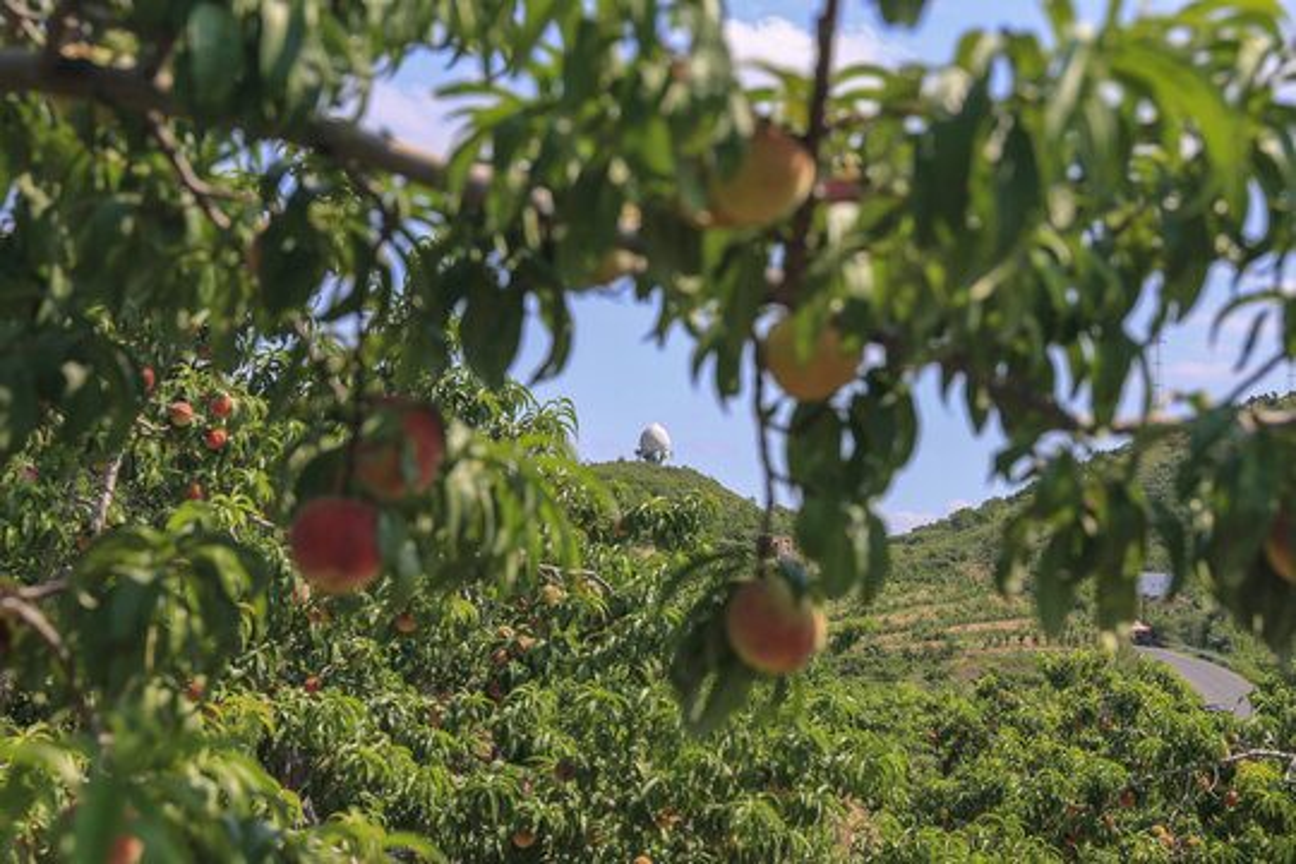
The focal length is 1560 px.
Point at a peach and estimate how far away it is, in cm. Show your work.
Location: (764, 181)
Edges: (714, 224), (800, 145)
Apparent size = sqrt((800 - 714)^2 + (224 - 145)^2) = 117 px
True size: about 7.4 cm
Depth = focal length * true size / apparent size = 1560 * 7.4 / 117 = 98.7 cm
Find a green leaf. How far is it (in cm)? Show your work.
Location: (493, 332)
Edges: (488, 385), (495, 289)
Apparent size = sqrt((495 - 488)^2 + (385 - 289)^2) = 96 px
True size: about 6.3 cm
Depth = focal length * true size / apparent size = 1560 * 6.3 / 96 = 102.4 cm
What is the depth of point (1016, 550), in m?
1.018
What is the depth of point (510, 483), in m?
1.031
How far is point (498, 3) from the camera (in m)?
1.051
